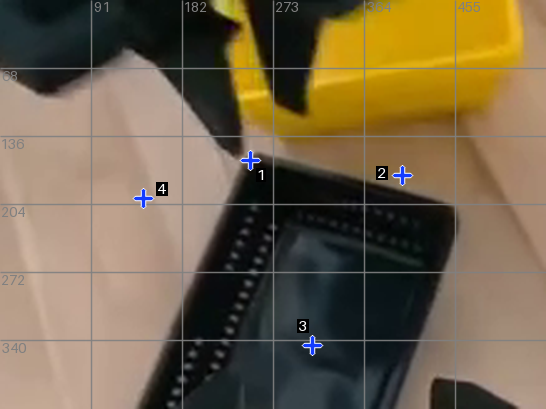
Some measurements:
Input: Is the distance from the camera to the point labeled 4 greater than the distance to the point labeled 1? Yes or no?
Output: Yes
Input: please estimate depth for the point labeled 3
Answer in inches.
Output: 17.3
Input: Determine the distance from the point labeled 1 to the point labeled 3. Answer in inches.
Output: 4.1
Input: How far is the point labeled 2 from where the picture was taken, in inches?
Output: 18.5
